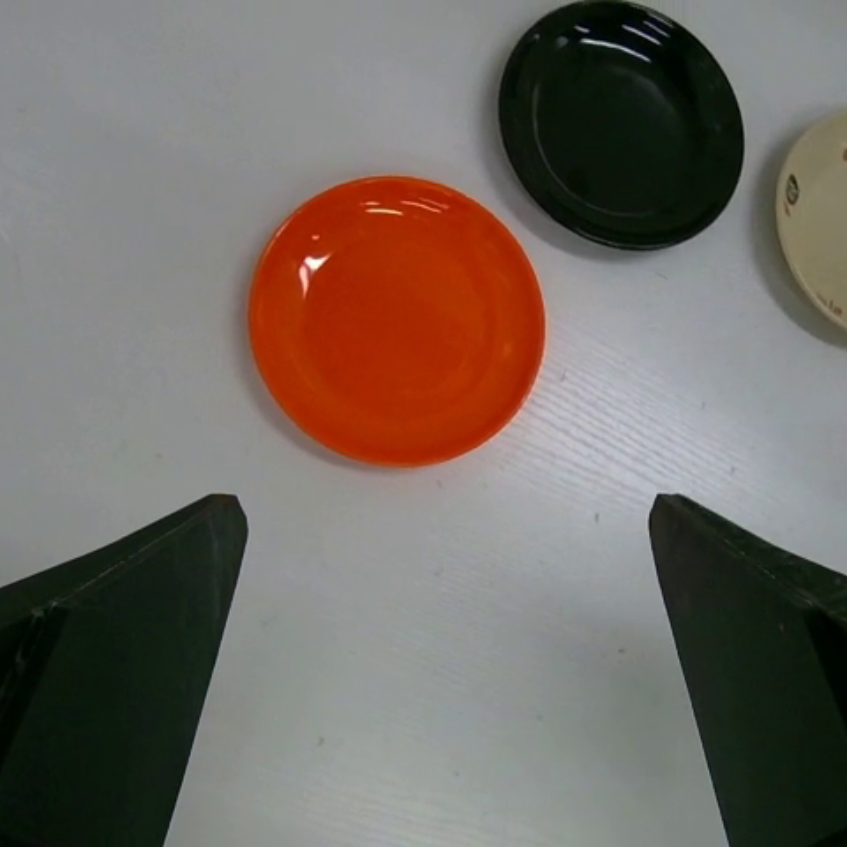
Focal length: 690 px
Would a gripper nudging the black plate located at column 620, row 113 straight to the image's vertical midline push it left or right?

left

Suppose the lens faces south horizontally: is the black plate located at column 620, row 113 more to the east or west of the image centre?

west

